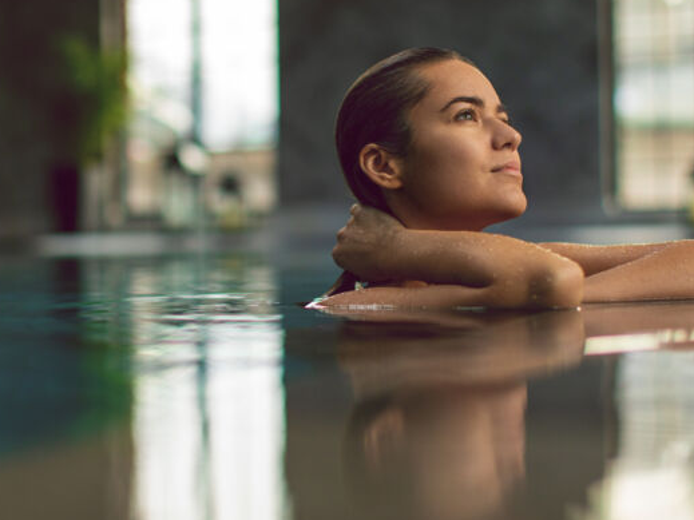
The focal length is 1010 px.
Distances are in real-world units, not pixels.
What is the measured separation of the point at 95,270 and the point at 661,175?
867 centimetres

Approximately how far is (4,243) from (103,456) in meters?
7.44

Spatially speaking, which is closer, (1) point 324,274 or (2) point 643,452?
(2) point 643,452

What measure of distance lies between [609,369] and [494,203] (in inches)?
26.3

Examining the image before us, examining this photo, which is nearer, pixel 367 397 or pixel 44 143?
pixel 367 397

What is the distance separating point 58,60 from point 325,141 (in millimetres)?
3381

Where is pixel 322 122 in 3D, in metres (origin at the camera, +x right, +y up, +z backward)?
(-0.26, 1.47, -10.81)

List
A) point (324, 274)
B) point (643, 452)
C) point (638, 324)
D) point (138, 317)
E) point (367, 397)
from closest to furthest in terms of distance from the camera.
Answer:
point (643, 452) < point (367, 397) < point (638, 324) < point (138, 317) < point (324, 274)

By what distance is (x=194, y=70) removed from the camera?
38.3ft

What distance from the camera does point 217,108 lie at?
38.0ft

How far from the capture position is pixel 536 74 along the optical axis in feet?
34.0

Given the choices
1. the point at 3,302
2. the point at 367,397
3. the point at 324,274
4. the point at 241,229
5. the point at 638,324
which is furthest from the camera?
the point at 241,229

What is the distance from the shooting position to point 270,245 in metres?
6.41

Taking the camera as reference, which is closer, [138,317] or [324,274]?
[138,317]

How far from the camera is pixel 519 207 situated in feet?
4.73

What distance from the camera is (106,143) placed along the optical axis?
1105cm

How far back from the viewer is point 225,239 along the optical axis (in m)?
7.71

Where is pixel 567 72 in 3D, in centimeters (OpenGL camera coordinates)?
(221, 188, -1035)

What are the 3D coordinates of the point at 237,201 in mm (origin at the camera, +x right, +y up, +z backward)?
(-1129, 606, -10398)

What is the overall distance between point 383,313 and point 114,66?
9.85 metres

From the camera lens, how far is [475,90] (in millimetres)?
1476

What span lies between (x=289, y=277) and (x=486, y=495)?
2241 mm

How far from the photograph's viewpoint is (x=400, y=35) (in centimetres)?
1066
